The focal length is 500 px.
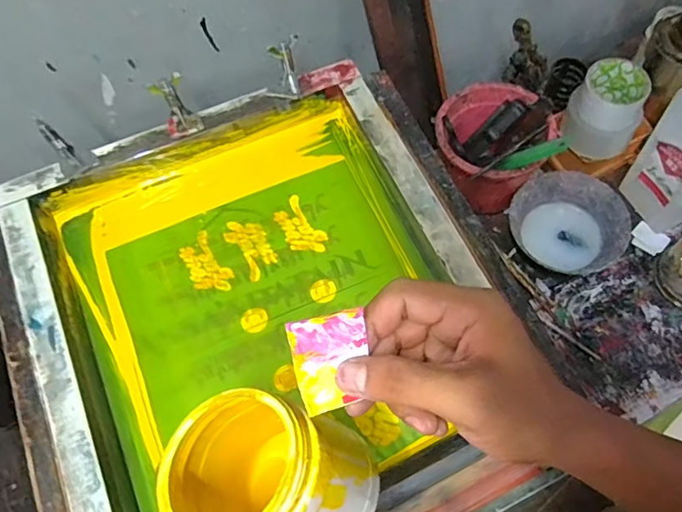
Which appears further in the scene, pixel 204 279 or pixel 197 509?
pixel 204 279

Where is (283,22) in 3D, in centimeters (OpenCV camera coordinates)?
(-6.9, -29.7, 70.0)

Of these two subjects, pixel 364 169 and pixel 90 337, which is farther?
pixel 364 169

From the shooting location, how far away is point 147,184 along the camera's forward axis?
2.026 ft

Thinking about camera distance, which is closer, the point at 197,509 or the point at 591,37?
the point at 197,509

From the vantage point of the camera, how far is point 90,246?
0.586 metres

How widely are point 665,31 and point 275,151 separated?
55.1cm

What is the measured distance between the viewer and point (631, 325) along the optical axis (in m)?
0.617

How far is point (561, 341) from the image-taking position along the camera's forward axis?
615 mm

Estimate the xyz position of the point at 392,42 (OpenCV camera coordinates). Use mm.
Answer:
(73, -279, 696)

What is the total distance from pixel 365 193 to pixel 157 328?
0.864 ft

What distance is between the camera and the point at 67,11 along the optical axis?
2.041 ft

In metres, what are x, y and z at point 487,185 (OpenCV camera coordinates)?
(0.201, -0.092, 0.668)

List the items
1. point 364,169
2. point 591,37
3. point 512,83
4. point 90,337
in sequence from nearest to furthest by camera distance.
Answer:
point 90,337 < point 364,169 < point 512,83 < point 591,37

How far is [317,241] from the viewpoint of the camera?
557 mm

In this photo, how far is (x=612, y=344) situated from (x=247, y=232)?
47.9cm

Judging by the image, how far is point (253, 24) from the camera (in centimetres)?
68.9

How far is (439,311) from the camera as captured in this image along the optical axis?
0.769 feet

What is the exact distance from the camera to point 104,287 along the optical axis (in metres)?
0.560

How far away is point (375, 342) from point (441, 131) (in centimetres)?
45.9

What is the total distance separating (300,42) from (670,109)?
0.487 metres

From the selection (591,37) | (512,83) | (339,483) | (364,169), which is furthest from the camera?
(591,37)

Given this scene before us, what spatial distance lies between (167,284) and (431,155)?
32.8cm
